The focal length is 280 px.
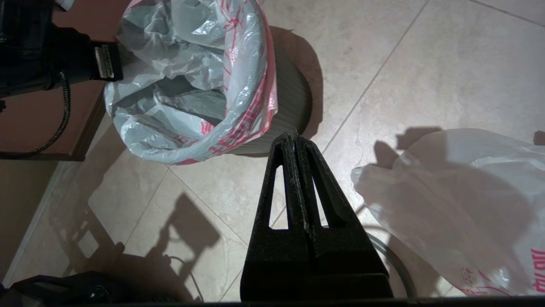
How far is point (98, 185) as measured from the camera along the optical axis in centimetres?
80.6

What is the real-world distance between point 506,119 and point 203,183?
1.940 feet

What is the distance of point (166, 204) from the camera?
694 mm

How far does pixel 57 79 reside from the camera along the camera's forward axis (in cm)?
31.9

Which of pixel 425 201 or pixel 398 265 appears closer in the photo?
pixel 425 201

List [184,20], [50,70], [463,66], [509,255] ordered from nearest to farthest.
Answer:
[509,255] < [50,70] < [184,20] < [463,66]

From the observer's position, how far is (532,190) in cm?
25.3

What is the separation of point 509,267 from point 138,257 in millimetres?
766

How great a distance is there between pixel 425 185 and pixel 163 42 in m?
0.42

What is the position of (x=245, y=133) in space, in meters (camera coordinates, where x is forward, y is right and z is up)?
(0.318, -0.033, 0.023)

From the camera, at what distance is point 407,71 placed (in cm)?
48.3

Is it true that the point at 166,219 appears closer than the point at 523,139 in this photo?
No

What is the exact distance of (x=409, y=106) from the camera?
1.564 feet

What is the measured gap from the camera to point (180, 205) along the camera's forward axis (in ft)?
2.22

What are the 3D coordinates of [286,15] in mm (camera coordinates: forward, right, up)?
(595, 27, 300)

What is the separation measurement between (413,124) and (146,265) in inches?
28.00

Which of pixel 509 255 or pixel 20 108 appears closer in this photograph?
pixel 509 255

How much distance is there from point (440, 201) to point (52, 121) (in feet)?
2.94

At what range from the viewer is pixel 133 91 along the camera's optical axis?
16.03 inches

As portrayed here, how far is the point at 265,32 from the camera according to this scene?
299 mm

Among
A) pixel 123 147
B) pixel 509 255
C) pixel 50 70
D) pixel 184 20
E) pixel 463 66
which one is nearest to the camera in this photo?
pixel 509 255

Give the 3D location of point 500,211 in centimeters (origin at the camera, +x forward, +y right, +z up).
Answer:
(27.4, 23.1, -5.9)

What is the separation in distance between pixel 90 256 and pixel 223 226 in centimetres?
48.8
